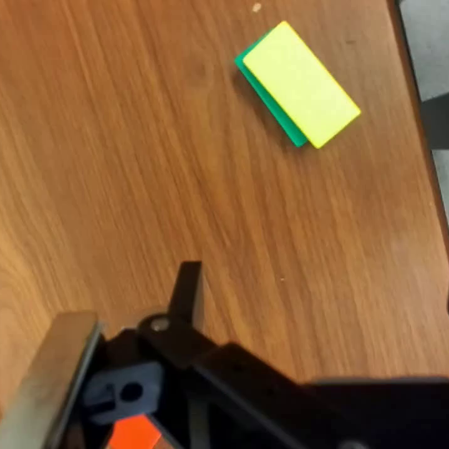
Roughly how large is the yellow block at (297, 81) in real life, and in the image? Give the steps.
Real size ≈ 6.0 cm
Endpoints: (262, 39), (339, 130)
Size in pixels = √((339 - 262)² + (130 - 39)²) = 119 px
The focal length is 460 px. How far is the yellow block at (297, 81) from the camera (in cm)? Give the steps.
Depth = focal length × real size / size in pixels = 460 × 6.0 / 119 = 23.2 cm
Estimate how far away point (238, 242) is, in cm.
29.6
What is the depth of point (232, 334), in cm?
30.6
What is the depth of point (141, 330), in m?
0.112
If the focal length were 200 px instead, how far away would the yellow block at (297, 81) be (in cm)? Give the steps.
Depth = focal length × real size / size in pixels = 200 × 6.0 / 119 = 10.1 cm
